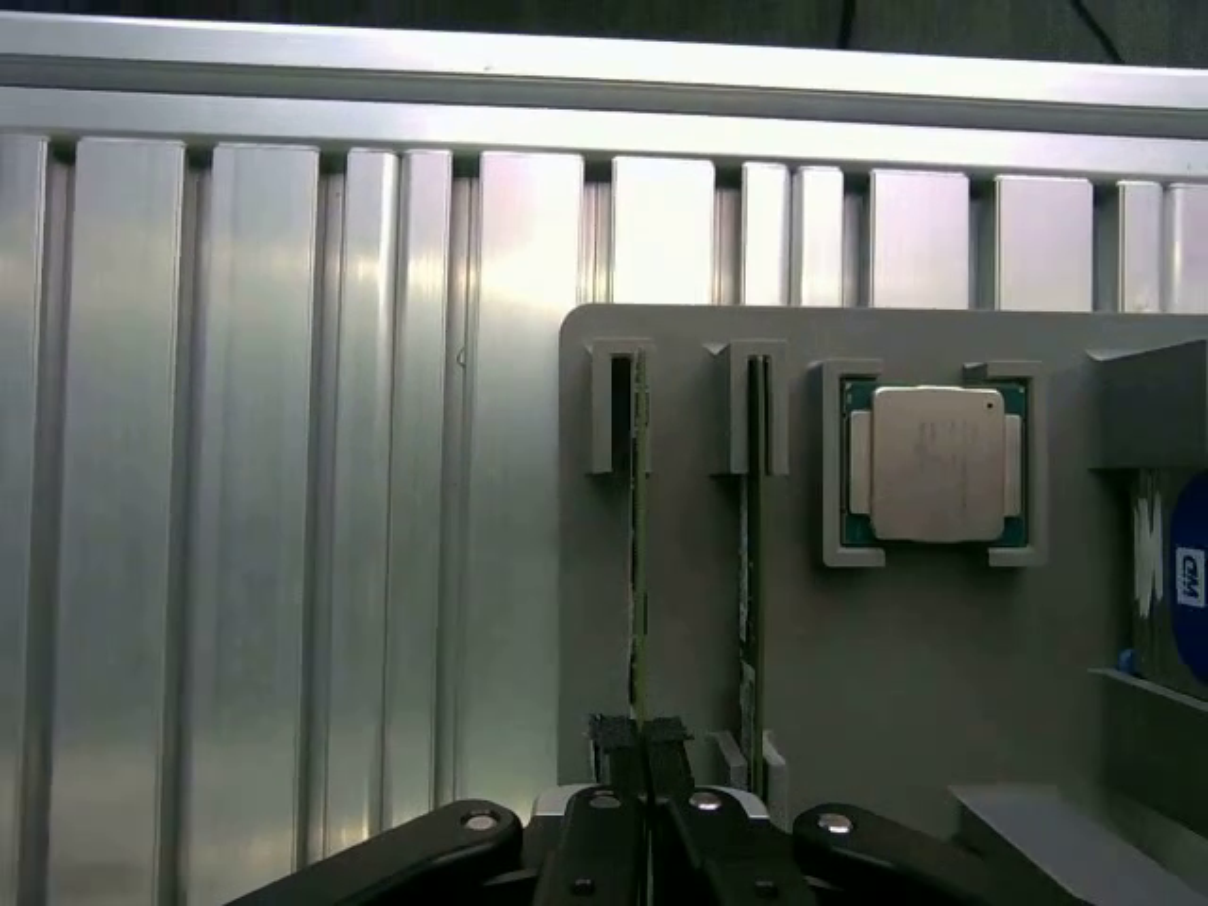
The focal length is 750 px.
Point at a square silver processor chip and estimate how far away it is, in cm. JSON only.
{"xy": [937, 491], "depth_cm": 20.2}
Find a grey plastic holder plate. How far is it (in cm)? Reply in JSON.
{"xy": [929, 671], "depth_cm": 21.5}
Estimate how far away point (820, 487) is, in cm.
20.8
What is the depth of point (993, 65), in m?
0.23
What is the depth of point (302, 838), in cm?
21.7
